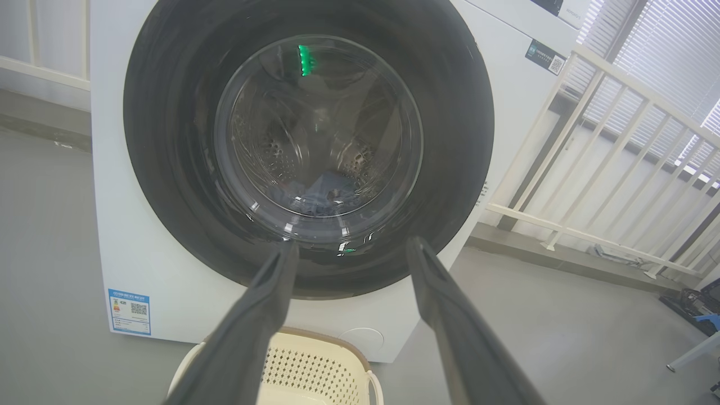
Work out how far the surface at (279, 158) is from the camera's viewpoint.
About 16.1 in

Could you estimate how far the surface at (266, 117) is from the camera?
About 15.0 in

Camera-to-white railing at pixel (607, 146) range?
About 63.5 in

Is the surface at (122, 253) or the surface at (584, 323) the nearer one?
The surface at (122, 253)

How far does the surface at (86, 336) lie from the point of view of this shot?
About 19.6 in

